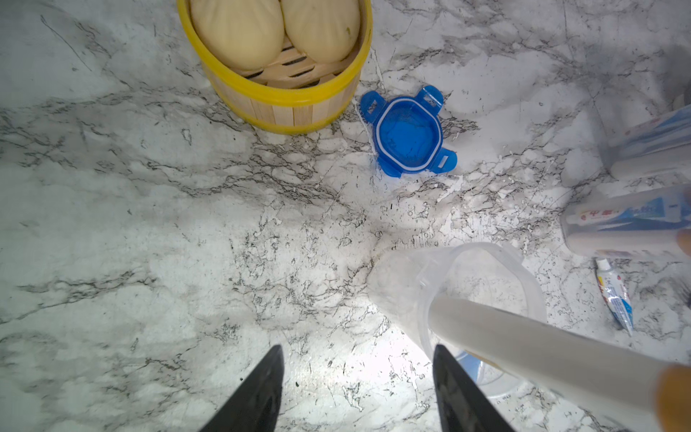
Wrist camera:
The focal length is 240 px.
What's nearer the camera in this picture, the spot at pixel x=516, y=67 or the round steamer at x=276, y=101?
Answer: round steamer at x=276, y=101
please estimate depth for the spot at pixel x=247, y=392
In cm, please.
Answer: 7
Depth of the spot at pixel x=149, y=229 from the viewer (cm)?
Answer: 22
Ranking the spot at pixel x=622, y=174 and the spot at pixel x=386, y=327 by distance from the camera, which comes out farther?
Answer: spot at pixel x=622, y=174
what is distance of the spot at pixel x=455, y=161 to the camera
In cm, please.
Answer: 28
